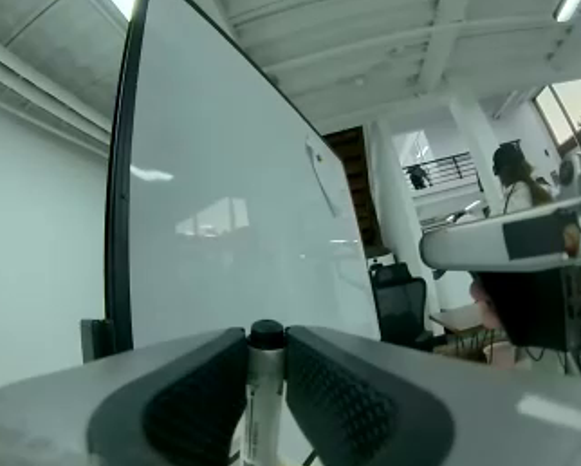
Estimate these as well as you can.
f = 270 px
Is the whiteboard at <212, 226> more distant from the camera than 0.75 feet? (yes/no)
Yes
